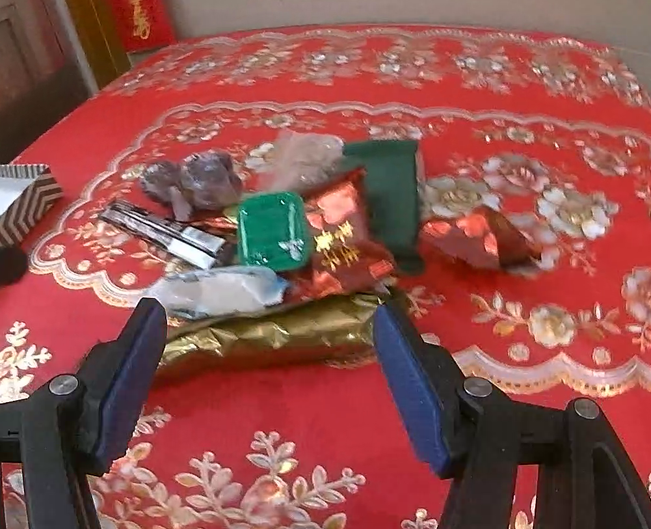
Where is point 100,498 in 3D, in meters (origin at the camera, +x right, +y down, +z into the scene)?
(-0.107, 0.125, 0.155)

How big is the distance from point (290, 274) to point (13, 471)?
213 mm

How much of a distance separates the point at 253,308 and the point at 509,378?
137 mm

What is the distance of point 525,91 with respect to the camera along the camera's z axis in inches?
14.75

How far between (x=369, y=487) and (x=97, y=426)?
0.133 meters

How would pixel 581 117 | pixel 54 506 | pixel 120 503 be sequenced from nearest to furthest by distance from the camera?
pixel 54 506, pixel 120 503, pixel 581 117

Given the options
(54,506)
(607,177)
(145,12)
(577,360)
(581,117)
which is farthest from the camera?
(145,12)

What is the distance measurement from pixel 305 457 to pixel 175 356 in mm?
81

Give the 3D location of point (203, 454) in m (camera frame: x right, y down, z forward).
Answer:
(-0.056, 0.095, 0.175)

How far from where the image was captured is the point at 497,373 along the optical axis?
188mm

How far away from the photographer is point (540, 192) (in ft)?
0.884

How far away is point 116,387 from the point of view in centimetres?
7.7

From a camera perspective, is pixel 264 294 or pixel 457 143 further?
pixel 457 143

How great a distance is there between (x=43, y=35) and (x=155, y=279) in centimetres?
72.7

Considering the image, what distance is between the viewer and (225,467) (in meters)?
0.171

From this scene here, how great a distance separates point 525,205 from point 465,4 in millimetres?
455

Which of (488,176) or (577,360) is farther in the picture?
(488,176)

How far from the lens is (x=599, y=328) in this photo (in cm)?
19.2

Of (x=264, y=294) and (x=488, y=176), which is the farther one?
(x=488, y=176)

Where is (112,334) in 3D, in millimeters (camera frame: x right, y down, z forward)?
(-133, 48, 227)

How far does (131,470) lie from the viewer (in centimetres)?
16.7

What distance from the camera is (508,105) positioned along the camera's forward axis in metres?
0.358

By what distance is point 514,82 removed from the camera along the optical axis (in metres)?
0.392
